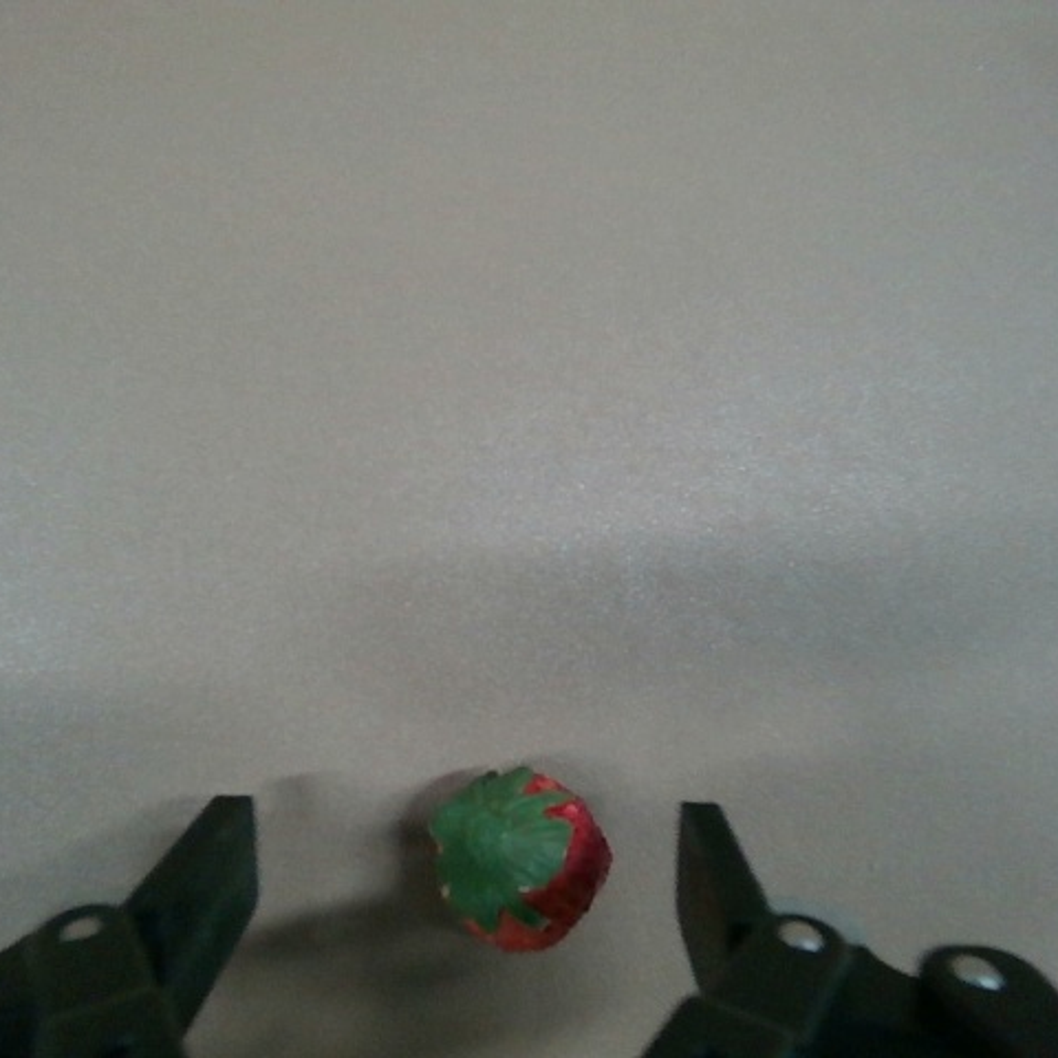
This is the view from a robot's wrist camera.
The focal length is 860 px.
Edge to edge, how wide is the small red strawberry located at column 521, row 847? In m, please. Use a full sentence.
The physical width of the small red strawberry located at column 521, row 847 comes out to 0.029 m.
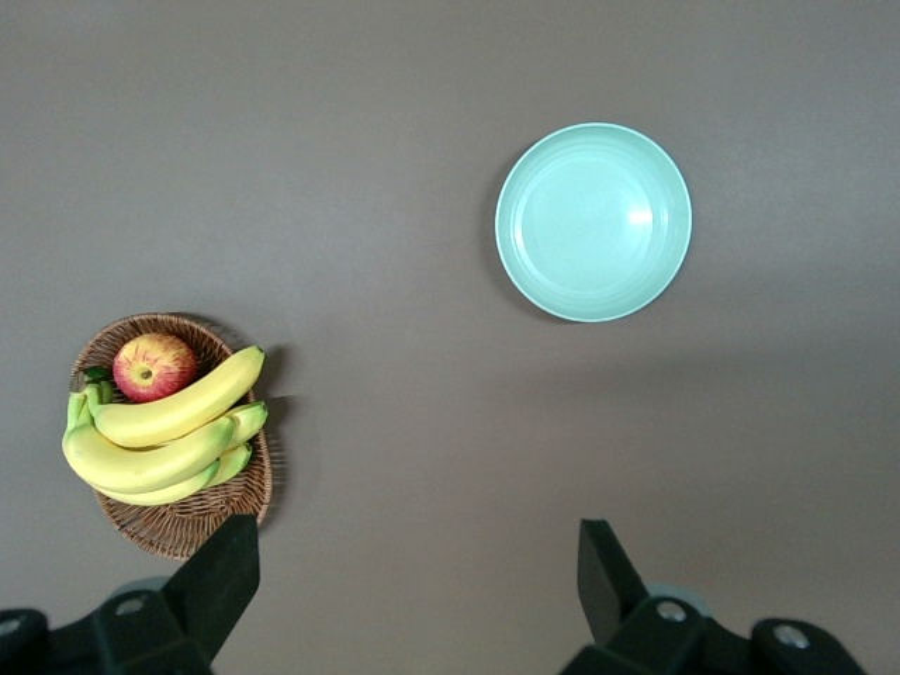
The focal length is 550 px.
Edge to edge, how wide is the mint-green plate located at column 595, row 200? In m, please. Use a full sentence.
The physical width of the mint-green plate located at column 595, row 200 comes out to 0.198 m.
